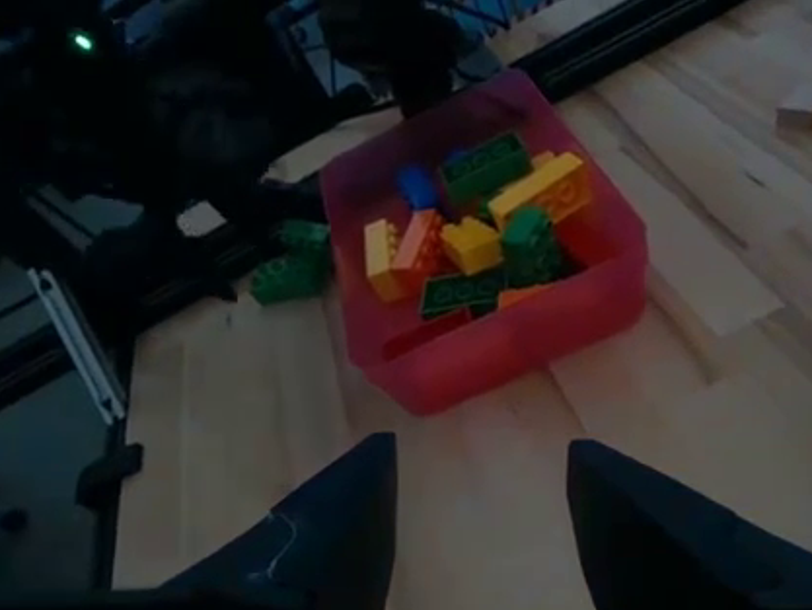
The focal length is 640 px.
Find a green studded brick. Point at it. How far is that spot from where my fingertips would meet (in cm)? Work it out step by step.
Where the fingertips would meet: pixel (491, 458), depth: about 10.9 cm
Green studded brick: pixel (495, 162), depth: about 46.9 cm
Forward = object depth - fingertip depth = 46.9 - 10.9 = 36.0 cm
Right of the fingertips: about 3.8 cm
Down from the fingertips: about -15.7 cm
Total distance = sqrt(forward^2 + right^2 + down^2) = sqrt(36.0^2 + 3.8^2 + (-15.7)^2) = 39.5 cm
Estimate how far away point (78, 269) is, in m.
0.563
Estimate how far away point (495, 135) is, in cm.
54.5
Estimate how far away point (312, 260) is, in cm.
54.2
